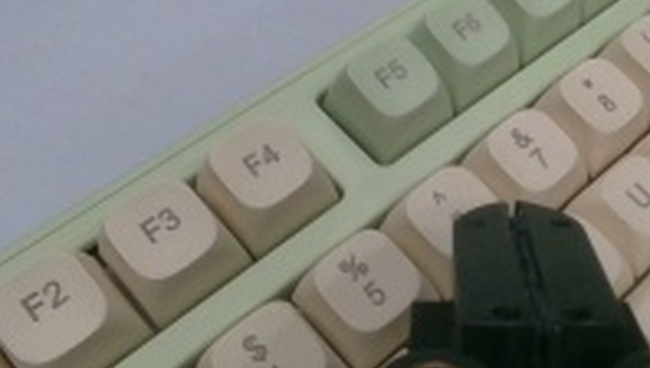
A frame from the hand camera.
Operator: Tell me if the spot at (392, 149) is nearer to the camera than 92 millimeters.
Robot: No.
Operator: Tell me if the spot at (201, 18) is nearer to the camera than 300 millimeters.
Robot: Yes.
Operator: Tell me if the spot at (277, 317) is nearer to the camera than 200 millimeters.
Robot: Yes.
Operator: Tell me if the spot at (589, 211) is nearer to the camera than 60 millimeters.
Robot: No.
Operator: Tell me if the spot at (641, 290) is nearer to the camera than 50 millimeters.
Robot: No.
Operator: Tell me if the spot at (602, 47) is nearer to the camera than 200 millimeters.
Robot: Yes.
